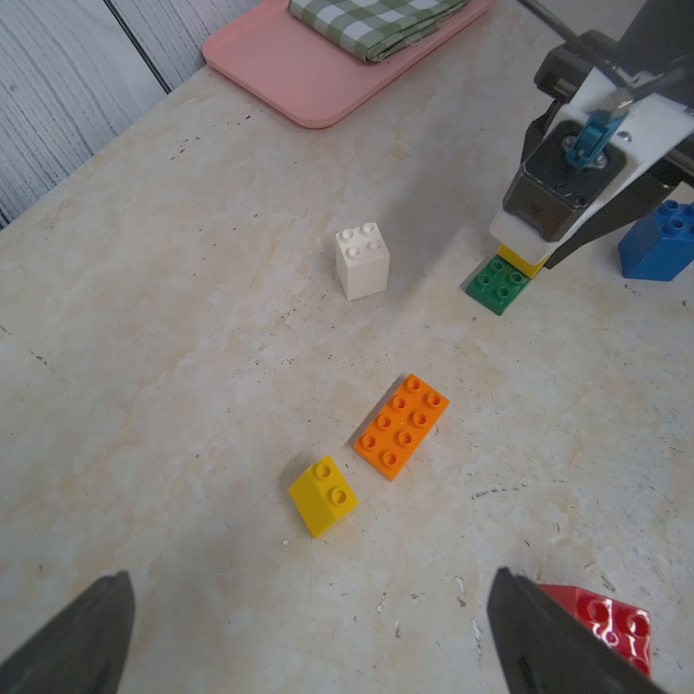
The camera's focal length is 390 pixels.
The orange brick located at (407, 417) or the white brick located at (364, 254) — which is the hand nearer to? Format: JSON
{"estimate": "orange brick"}
